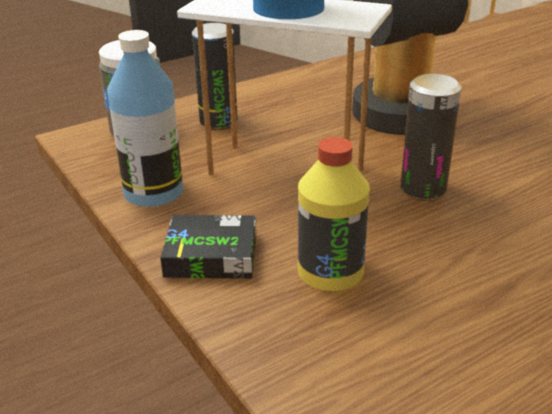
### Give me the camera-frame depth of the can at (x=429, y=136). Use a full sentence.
The picture puts the can at (x=429, y=136) at a depth of 72.5 centimetres.

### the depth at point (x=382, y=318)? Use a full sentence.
The range from the camera to point (x=382, y=318) is 61.1 centimetres.

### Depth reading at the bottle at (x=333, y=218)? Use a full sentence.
The depth of the bottle at (x=333, y=218) is 59.9 centimetres.

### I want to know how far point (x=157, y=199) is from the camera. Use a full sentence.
The camera sees point (x=157, y=199) at a depth of 76.8 centimetres.

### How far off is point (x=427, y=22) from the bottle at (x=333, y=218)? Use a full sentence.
From the bottle at (x=333, y=218) to point (x=427, y=22) it is 37.0 centimetres.

